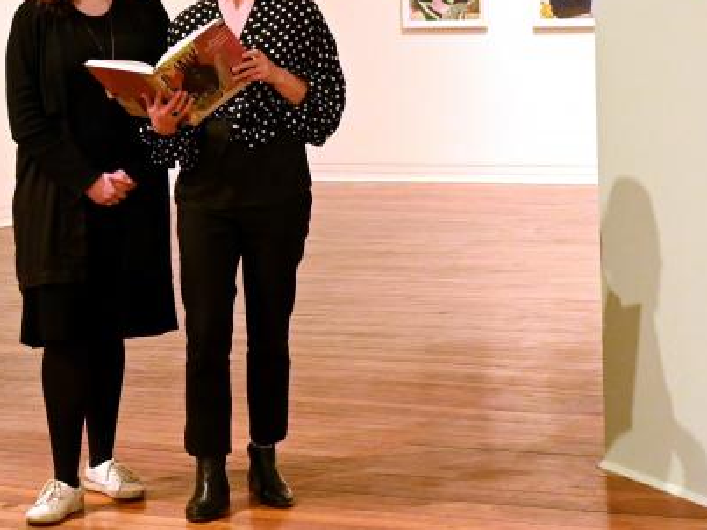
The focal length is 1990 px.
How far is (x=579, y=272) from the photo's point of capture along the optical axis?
11.1 metres

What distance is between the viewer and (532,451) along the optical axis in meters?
6.67

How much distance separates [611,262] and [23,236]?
6.05 feet

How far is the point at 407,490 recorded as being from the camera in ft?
20.4

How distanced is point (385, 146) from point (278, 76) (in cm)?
1167

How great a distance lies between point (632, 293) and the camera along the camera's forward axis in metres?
6.22

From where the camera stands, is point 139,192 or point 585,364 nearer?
point 139,192

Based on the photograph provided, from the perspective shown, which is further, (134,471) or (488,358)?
(488,358)

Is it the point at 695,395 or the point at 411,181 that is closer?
the point at 695,395

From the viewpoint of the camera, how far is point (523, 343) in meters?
8.82

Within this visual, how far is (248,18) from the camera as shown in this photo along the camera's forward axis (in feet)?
18.9

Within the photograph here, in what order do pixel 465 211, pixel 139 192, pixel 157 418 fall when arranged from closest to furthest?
1. pixel 139 192
2. pixel 157 418
3. pixel 465 211

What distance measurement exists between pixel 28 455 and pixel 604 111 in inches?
91.0

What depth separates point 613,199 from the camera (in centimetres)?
627

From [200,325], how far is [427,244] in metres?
6.81

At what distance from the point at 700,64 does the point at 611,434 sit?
128 cm

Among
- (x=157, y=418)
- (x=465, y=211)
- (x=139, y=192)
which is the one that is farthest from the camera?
(x=465, y=211)

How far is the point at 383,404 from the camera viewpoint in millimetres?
7563

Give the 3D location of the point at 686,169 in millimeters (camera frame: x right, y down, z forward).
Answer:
(992, -284, 5911)

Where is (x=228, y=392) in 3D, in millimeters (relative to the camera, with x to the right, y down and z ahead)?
(-367, 375, 5891)

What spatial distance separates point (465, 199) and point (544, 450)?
887 centimetres

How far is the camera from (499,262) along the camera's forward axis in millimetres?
11613

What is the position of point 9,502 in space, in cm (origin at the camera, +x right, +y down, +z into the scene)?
(-107, 74, 624)
